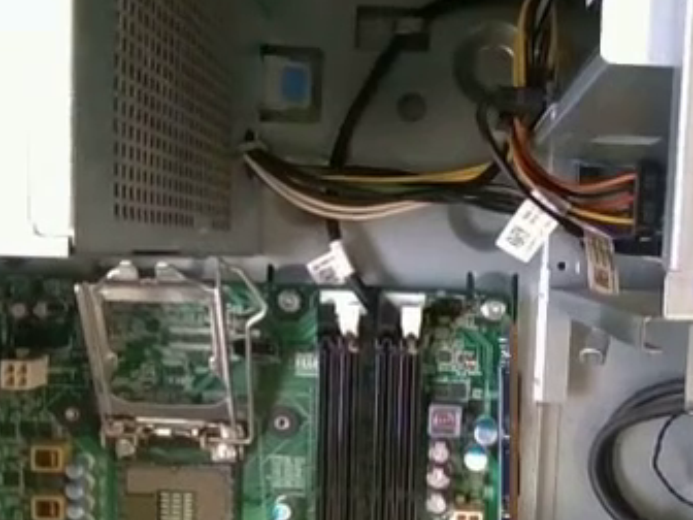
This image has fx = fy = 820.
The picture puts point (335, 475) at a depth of 11.2 in.
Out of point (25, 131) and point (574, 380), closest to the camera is point (25, 131).
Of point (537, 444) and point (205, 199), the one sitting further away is point (537, 444).
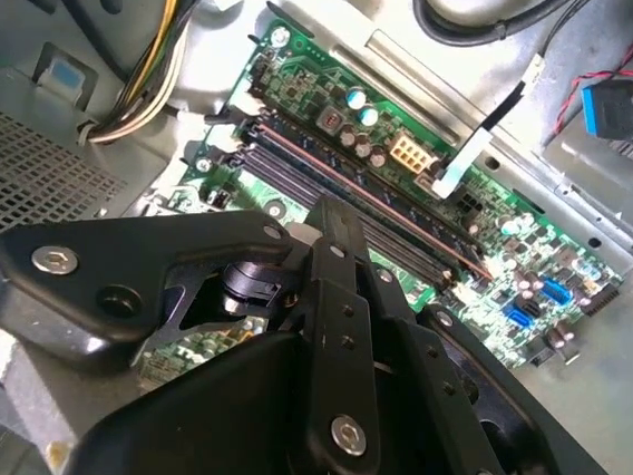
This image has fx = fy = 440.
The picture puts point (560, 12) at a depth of 7.5 in.
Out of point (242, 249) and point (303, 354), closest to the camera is point (303, 354).
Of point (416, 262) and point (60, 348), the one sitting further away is point (416, 262).
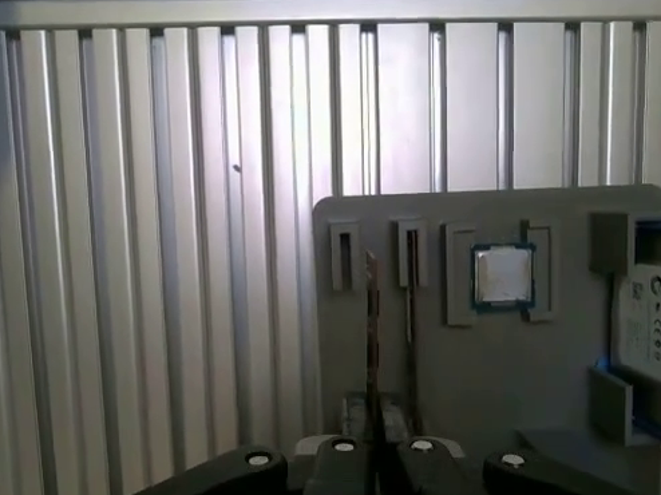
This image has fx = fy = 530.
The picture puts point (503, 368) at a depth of 12.1 in.
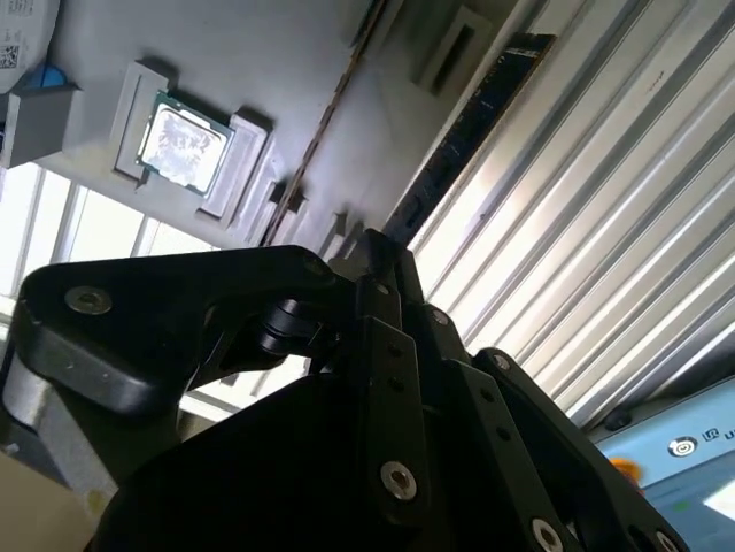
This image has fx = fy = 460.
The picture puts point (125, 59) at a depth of 8.0 in.
